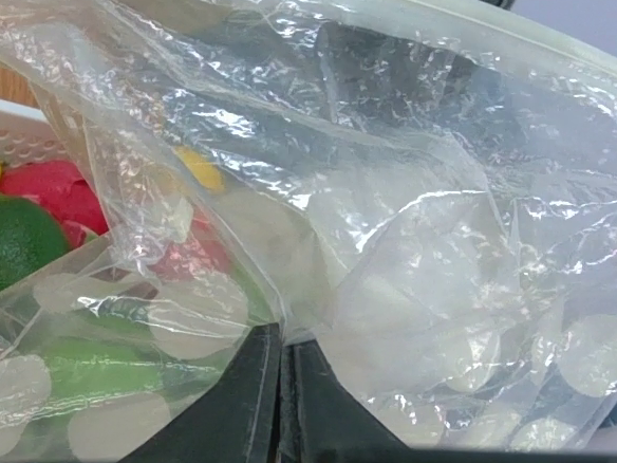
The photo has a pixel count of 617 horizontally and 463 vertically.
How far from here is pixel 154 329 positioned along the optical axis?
6.20 inches

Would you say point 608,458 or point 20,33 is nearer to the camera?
point 608,458

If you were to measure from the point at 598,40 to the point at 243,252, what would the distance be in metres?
0.57

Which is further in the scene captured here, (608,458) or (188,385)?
(188,385)

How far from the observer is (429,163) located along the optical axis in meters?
0.17

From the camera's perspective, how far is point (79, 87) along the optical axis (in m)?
0.14

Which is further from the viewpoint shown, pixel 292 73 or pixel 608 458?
pixel 292 73

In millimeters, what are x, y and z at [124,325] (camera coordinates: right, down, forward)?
(-44, 22, 160)

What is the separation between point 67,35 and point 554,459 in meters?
0.14

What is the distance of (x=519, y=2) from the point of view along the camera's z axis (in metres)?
0.66

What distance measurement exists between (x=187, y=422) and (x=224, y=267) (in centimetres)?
6.1

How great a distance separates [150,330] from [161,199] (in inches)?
1.23

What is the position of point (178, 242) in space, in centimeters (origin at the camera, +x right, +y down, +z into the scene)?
(-2.9, 0.3, 15.2)

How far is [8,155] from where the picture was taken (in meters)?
0.45

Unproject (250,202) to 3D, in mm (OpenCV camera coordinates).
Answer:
(-13, -6, 155)

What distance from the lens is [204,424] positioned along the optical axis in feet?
0.30

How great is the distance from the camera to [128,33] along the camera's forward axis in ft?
0.48

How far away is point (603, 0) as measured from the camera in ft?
2.04

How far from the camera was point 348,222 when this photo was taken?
0.16 m

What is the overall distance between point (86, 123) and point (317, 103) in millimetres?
53
